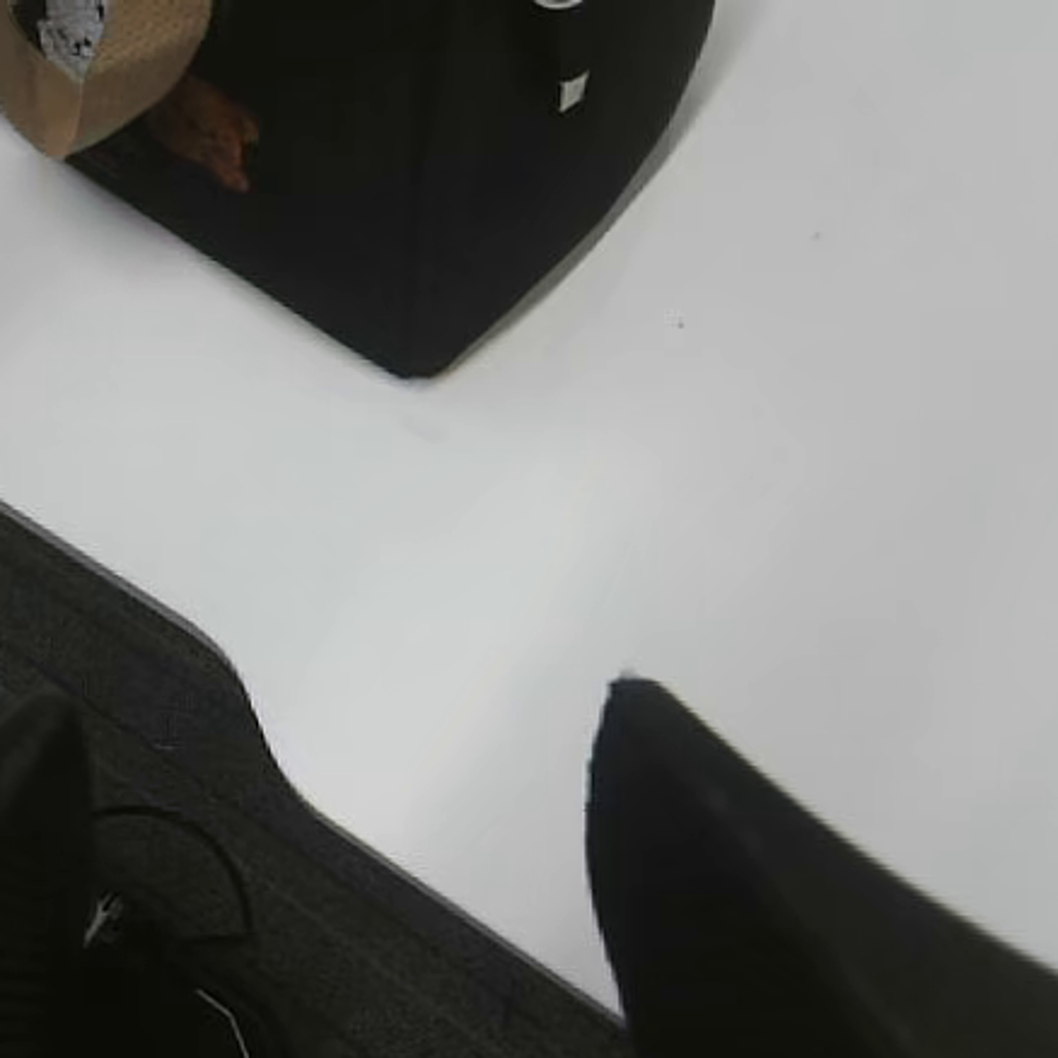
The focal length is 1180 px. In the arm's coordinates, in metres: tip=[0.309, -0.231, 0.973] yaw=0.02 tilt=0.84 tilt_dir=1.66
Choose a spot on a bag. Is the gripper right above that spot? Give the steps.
Bag: at (394, 163)
Spot straight below the gripper: (412, 1021)
Offset right in the image: about 0.009 m
Offset up in the image: about 0.181 m
Image right, in the arm's axes = (cos(yaw), sin(yaw)) = (cos(0.02), sin(0.02)) = (1.000, 0.020)
Image up, in the arm's axes = (-sin(yaw), cos(yaw)) = (-0.020, 1.000)
Move = offset right * image right + offset up * image up = 0.009 * (1.000, 0.020) + 0.181 * (-0.020, 1.000) = (0.005, 0.181) m
New position = tip + move = (0.309, -0.231) + (0.005, 0.181) = (0.314, -0.050) m
Distance to move = sqrt(0.005^2 + 0.181^2) = 0.181 m
Lined up (within 0.02 m)? 0.181 >= 0.02, so no
